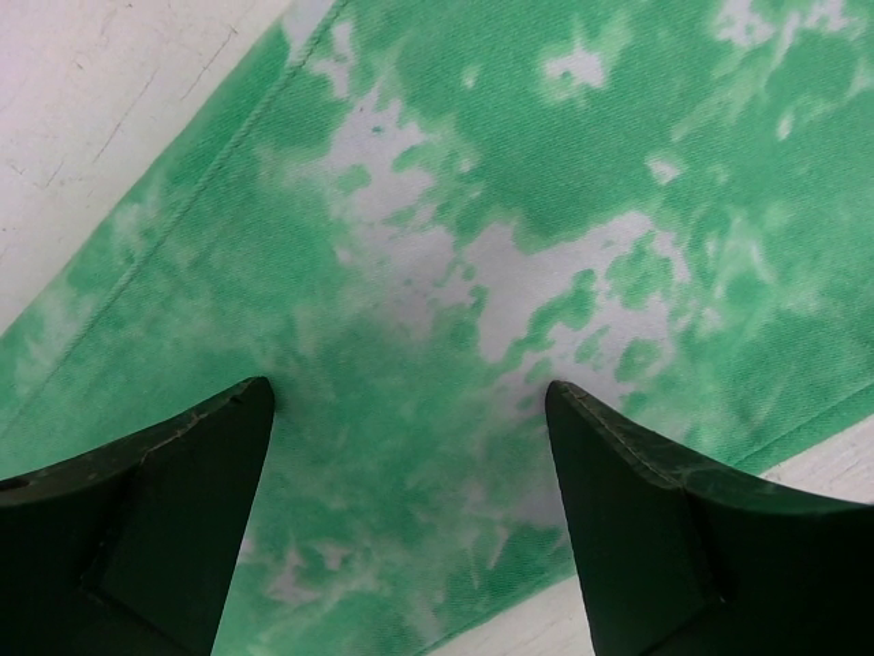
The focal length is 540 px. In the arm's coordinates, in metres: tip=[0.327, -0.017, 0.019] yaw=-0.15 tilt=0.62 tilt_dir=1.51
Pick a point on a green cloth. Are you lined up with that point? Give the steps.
Green cloth: pixel (451, 274)
Going straight down, the gripper lands at: (407, 393)
Offset right in the image ≈ 0.011 m
Offset up in the image ≈ 0.034 m
Image right, in the arm's axes = (cos(yaw), sin(yaw)) = (cos(-0.15), sin(-0.15)) = (0.989, -0.149)
Image up, in the arm's axes = (-sin(yaw), cos(yaw)) = (0.149, 0.989)
Move = offset right × image right + offset up × image up = 0.011 × (0.989, -0.149) + 0.034 × (0.149, 0.989) = (0.016, 0.032) m
Goal = tip + move = (0.327, -0.017) + (0.016, 0.032) = (0.343, 0.015) m
Distance to move = √(0.016² + 0.032²) = 0.036 m
Lined up (within 0.02 m)? 0.036 ≥ 0.02, so no
